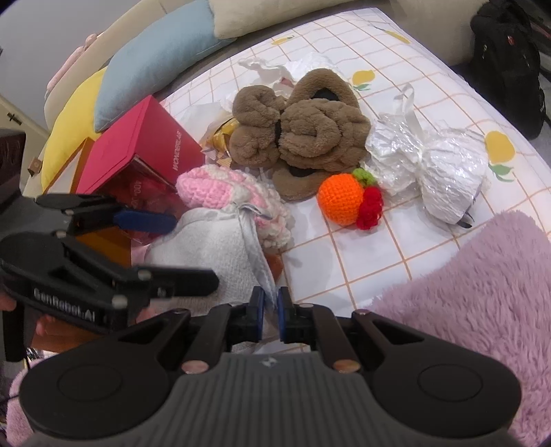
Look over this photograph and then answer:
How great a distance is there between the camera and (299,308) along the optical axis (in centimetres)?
9.8

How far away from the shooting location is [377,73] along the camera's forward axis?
27.2 cm

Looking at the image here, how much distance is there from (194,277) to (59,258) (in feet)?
0.25

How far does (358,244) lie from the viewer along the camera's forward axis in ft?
0.68

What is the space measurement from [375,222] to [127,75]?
0.66m

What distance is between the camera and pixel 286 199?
251 millimetres

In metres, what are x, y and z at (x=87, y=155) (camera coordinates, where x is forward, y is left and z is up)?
(0.306, 0.279, 0.116)

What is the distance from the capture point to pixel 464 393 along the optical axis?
3.7 centimetres

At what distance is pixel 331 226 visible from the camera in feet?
0.73

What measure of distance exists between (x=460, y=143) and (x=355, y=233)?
117mm

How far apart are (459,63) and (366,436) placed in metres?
0.91

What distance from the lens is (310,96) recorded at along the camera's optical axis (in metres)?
0.22

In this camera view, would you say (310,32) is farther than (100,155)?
Yes

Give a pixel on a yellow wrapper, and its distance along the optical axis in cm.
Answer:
[222, 138], 25.3 cm

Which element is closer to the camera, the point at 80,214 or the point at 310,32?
the point at 80,214

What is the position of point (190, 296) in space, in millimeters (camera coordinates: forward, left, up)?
(140, 46, -37)

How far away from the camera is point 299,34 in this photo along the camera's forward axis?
385 mm

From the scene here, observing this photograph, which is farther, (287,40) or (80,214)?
(287,40)
